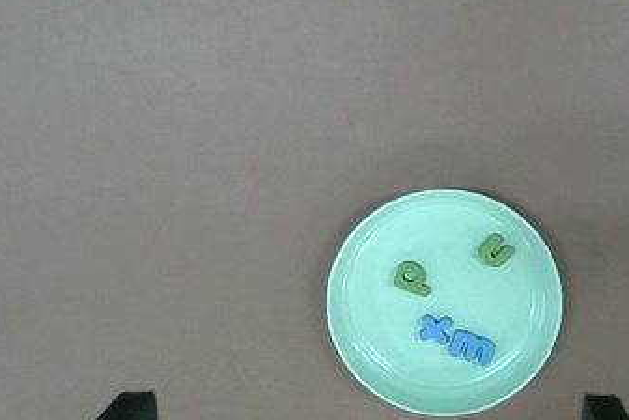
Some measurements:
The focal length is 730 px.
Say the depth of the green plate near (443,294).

24.9 inches.

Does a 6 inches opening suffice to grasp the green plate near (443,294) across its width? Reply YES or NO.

NO.

